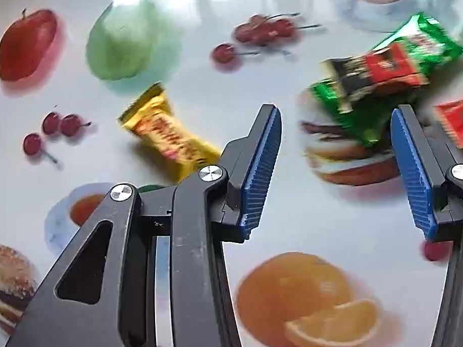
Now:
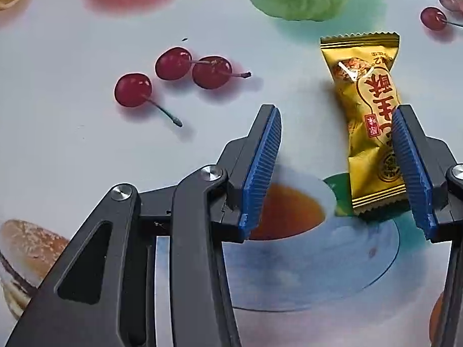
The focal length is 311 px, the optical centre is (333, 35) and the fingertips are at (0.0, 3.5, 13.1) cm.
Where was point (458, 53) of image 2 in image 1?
[245, 79]
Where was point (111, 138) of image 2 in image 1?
[24, 179]
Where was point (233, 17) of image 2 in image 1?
[81, 84]
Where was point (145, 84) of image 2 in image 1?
[38, 139]
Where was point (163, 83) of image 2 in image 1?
[46, 137]
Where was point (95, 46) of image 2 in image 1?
[10, 119]
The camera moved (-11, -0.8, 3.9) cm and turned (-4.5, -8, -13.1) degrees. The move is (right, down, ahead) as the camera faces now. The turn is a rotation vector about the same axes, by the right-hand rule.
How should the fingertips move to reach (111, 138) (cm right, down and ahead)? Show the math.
Same point in image 1: (24, 179)
Lens distortion: too large to triangulate
Depth by eye: about 11.1 cm
Right of the camera: about -10.2 cm
Down from the camera: about 4.7 cm
From the fingertips = (right, down, depth) - fingertips = (-10.2, 4.7, 11.1) - (0.0, 3.5, 13.1) = (-10.2, 1.2, -2.0) cm
Would the fingertips close on that exact spot? no
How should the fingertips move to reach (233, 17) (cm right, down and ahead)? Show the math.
Same point in image 1: (81, 84)
Lens distortion: too large to triangulate
Depth by eye: about 15.8 cm
Right of the camera: about -5.3 cm
Down from the camera: about -0.9 cm
From the fingertips = (right, down, depth) - fingertips = (-5.3, -0.9, 15.8) - (0.0, 3.5, 13.1) = (-5.3, -4.4, 2.7) cm
Would the fingertips close on that exact spot? no
